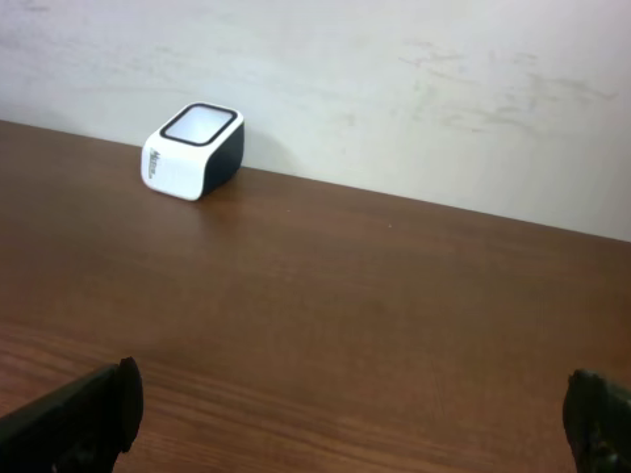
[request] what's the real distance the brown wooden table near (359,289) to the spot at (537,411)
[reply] 18.2 cm
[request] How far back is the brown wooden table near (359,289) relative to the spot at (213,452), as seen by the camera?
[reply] 15.8 cm
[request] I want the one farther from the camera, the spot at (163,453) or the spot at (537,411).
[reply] the spot at (537,411)
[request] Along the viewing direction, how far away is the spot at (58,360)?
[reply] 30.7 cm
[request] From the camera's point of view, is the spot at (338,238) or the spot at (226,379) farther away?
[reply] the spot at (338,238)
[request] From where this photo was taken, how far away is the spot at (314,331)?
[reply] 35.9 cm
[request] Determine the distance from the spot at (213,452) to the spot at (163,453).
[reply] 2.9 cm
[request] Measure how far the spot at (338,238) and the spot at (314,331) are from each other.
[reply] 16.2 cm
